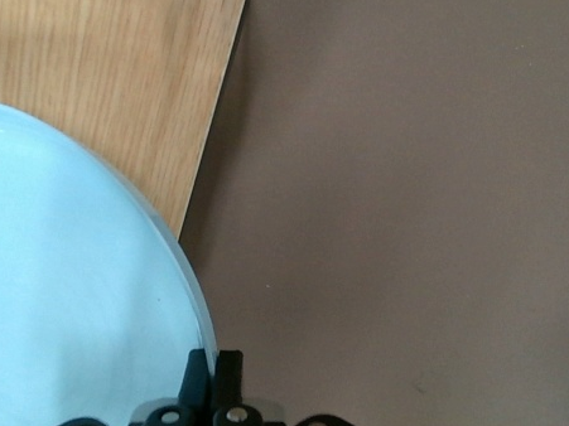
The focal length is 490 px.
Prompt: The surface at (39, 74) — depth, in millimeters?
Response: approximately 171 millimeters

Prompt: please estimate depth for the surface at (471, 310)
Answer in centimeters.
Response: approximately 42.7 centimeters

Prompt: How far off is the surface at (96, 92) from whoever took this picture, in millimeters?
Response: approximately 176 millimeters

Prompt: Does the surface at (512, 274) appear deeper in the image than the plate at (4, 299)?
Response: yes

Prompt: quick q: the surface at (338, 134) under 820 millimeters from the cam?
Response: yes

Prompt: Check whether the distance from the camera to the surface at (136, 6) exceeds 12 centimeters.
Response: yes

